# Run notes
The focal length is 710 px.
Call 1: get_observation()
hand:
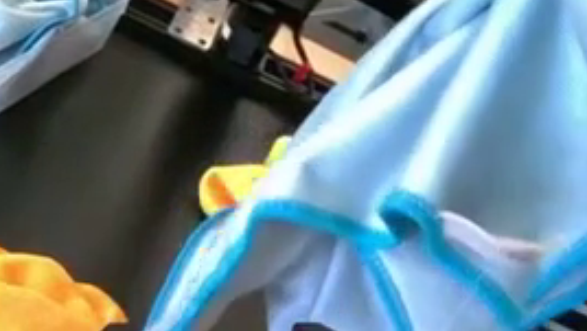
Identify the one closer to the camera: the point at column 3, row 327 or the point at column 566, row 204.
the point at column 566, row 204
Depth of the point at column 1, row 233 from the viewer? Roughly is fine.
roughly 51 cm
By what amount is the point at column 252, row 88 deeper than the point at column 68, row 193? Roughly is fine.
roughly 24 cm
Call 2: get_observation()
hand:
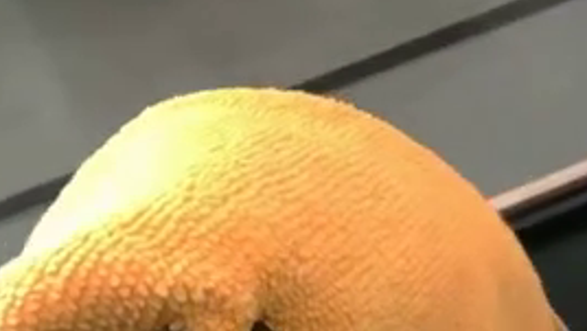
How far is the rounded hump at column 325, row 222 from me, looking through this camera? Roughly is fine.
roughly 11 cm
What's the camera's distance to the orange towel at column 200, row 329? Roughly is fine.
roughly 9 cm
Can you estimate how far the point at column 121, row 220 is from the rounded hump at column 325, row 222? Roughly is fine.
roughly 3 cm
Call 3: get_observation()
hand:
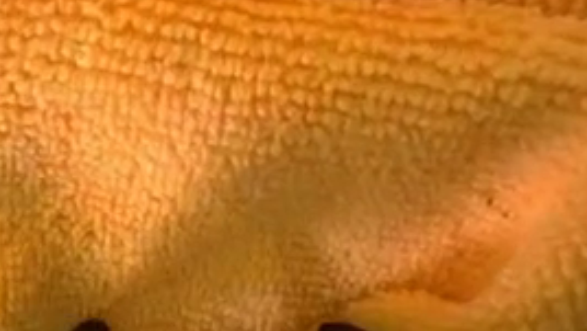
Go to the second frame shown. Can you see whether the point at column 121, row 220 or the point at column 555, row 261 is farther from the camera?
the point at column 555, row 261
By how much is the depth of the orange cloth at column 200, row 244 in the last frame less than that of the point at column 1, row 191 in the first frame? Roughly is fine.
45 cm
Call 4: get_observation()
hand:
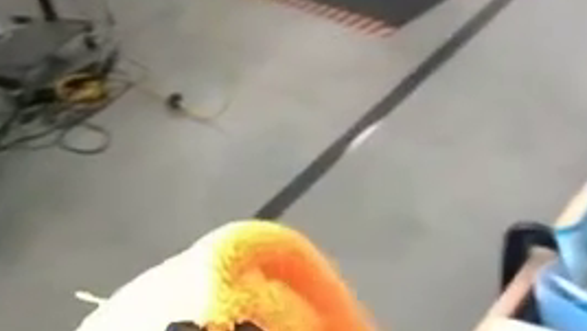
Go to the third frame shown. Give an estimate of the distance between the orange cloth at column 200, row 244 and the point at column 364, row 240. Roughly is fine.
roughly 2 cm
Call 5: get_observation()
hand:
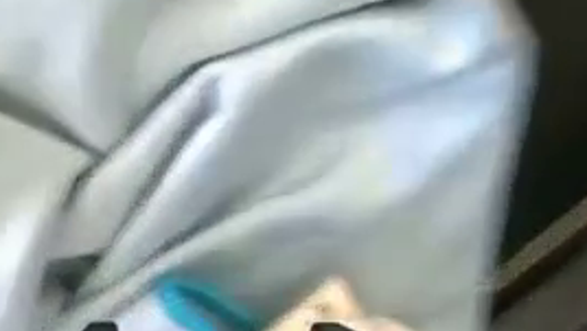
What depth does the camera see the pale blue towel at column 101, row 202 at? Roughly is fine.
roughly 16 cm
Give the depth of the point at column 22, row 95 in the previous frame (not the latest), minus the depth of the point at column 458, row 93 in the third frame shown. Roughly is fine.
304 cm
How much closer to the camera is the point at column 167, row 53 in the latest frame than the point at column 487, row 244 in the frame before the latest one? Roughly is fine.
188 cm
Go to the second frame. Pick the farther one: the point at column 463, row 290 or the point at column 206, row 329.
the point at column 463, row 290
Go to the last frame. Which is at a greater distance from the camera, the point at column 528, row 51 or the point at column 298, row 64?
the point at column 528, row 51
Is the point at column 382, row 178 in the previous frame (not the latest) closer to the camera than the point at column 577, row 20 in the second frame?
nope
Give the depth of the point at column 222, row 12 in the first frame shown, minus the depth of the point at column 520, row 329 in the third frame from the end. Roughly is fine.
79 cm
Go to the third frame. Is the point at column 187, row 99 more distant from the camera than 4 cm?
yep
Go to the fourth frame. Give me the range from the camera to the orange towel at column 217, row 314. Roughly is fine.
roughly 10 cm
